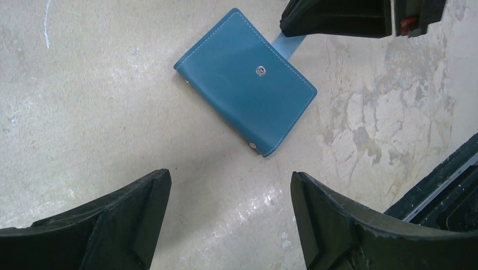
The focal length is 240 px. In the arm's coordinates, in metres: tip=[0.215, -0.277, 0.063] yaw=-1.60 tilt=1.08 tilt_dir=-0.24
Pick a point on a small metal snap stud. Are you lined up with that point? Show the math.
Small metal snap stud: at (261, 70)
Where the gripper would land if lowered straight down: (209, 178)
Offset right in the image ~ 0.035 m
Offset up in the image ~ 0.090 m
Image right, in the arm's axes = (cos(yaw), sin(yaw)) = (cos(-1.60), sin(-1.60)) = (-0.029, -1.000)
Image up, in the arm's axes = (-sin(yaw), cos(yaw)) = (1.000, -0.029)
Move = offset right * image right + offset up * image up = 0.035 * (-0.029, -1.000) + 0.090 * (1.000, -0.029) = (0.089, -0.038) m
Target = tip + move = (0.215, -0.277) + (0.089, -0.038) = (0.304, -0.315) m
Length of the move = sqrt(0.089**2 + (-0.038)**2) = 0.097 m
Lined up (within 0.02 m)? 0.097 >= 0.02, so no
